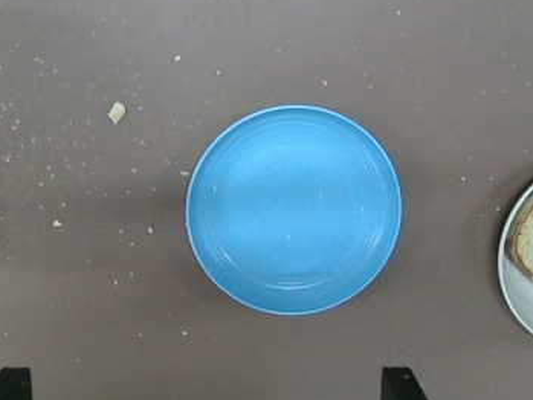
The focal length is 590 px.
Gripper needs to line up with the plate located at (293, 194). Right or left? Return JSON.
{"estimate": "right"}
Will moving the gripper forward by 0.2 m overshoot the plate located at (293, 194) at the fingertips? Return JSON.
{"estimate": false}
